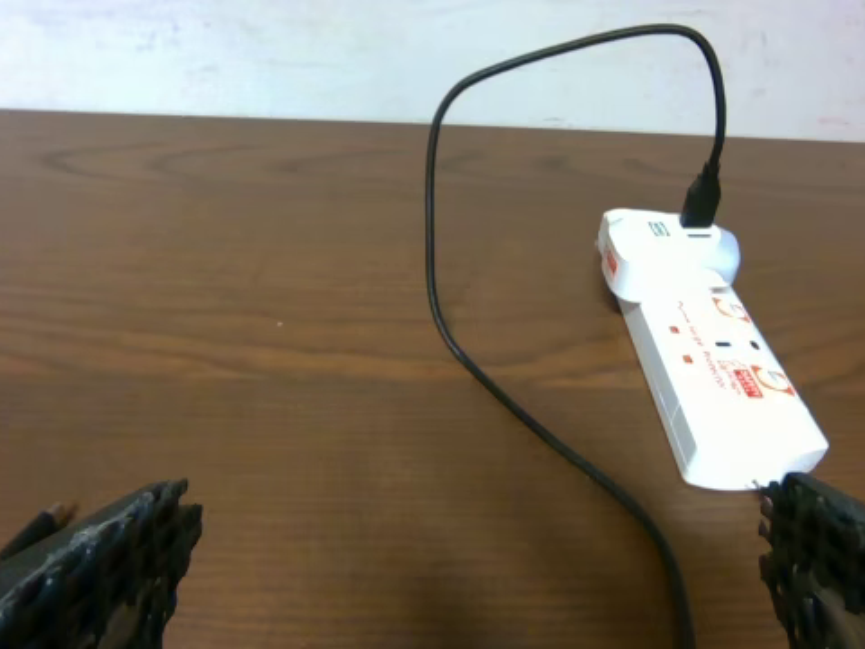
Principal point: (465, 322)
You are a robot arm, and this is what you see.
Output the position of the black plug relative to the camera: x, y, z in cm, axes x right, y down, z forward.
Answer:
(12.4, -6.1, 30.7)
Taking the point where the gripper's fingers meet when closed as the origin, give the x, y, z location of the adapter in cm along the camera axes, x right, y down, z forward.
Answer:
(11.5, 1.2, 14.3)
